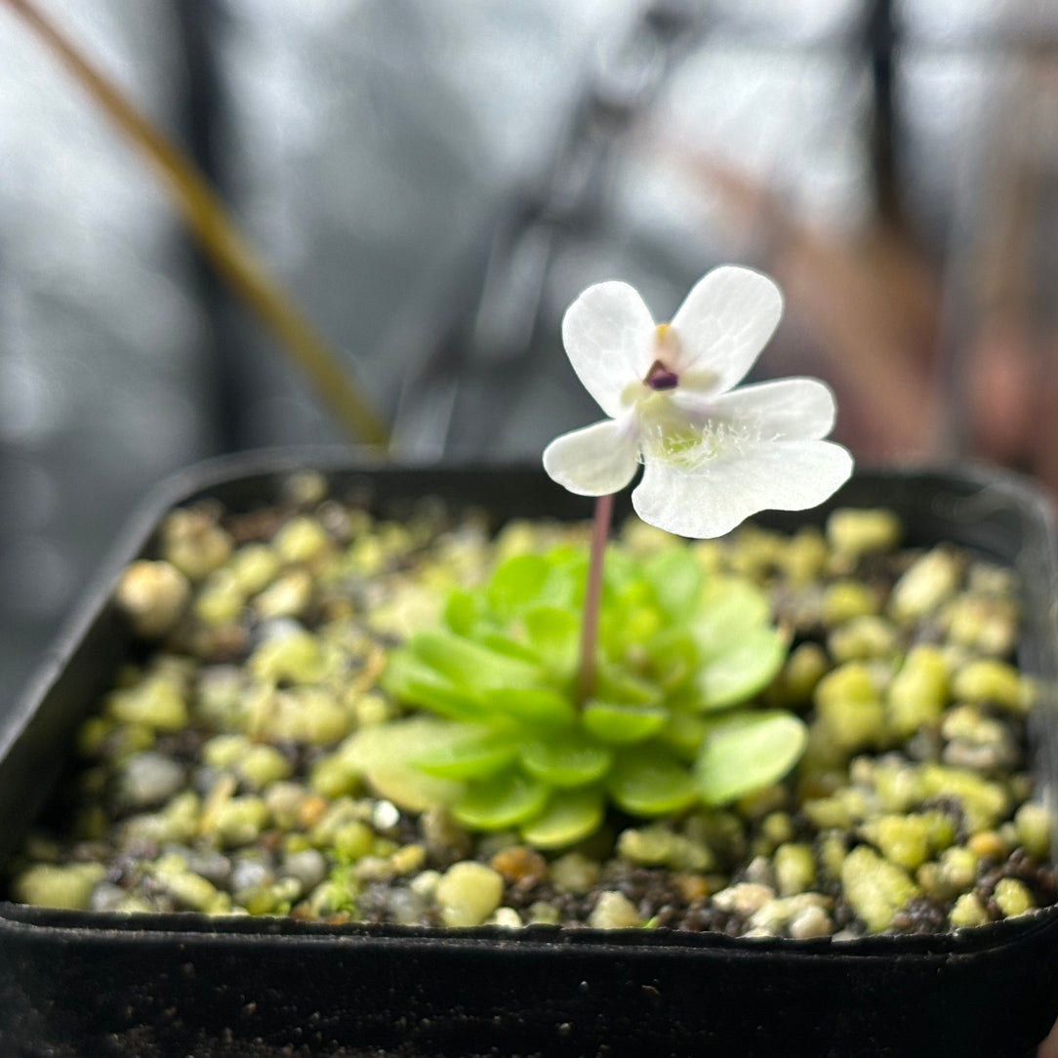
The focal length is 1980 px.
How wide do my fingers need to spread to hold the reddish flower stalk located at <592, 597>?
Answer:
Around 1 millimetre.
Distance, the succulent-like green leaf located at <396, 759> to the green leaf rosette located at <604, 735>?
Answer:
Around 13 millimetres.
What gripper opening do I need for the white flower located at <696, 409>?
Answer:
Around 18 millimetres.
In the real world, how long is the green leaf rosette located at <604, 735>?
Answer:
Around 28 millimetres.
